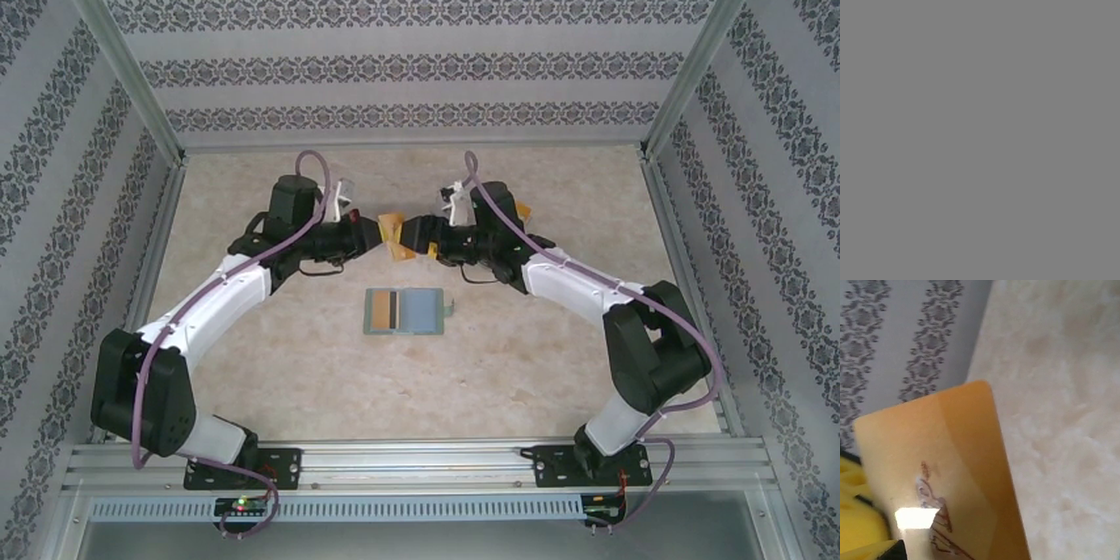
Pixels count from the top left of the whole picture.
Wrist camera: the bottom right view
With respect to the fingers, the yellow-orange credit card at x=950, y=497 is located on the left.
